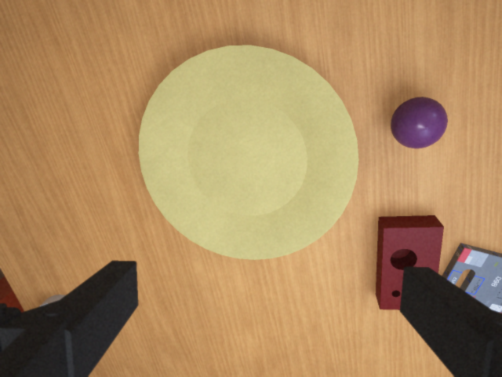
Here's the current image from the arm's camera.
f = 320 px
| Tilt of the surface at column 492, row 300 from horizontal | 0° |
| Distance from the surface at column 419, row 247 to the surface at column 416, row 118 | 5.1 inches |
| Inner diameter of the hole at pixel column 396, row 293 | 0.3 inches |
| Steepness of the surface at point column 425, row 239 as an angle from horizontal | 0° |
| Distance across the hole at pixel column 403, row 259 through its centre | 1.0 inches |
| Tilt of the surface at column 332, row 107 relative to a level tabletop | 19° |
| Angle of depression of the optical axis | 66° |
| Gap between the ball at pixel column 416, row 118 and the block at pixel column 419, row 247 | 3.0 inches |
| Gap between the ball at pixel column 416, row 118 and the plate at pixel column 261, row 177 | 1.1 inches |
